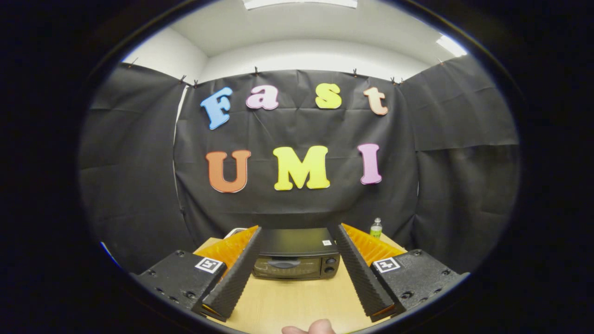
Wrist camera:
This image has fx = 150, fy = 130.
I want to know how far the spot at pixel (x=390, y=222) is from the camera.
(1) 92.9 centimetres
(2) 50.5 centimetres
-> (1)
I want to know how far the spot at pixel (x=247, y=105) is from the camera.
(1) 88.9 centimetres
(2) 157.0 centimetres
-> (1)
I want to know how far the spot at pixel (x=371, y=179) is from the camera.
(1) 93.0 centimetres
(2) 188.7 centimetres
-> (1)
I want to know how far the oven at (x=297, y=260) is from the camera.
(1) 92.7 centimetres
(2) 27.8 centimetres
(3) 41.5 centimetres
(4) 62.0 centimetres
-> (3)
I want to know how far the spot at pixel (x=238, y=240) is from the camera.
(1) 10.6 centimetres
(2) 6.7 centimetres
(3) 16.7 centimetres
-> (1)
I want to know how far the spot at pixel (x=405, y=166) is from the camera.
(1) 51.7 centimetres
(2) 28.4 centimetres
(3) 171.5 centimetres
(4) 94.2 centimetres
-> (4)
